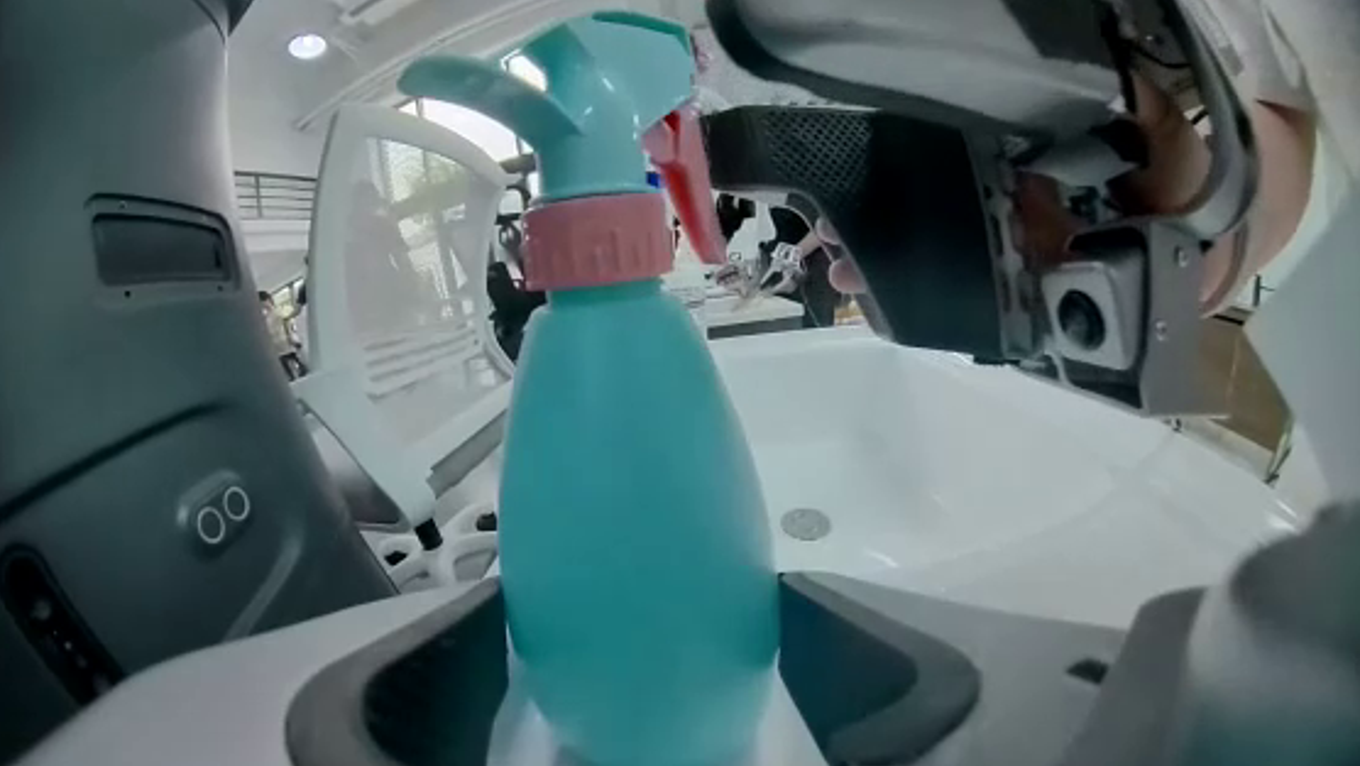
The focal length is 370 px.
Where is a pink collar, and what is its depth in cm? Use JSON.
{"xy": [588, 241], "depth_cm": 7.6}
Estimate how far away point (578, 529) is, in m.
0.083
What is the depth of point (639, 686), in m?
0.085
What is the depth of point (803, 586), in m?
0.093
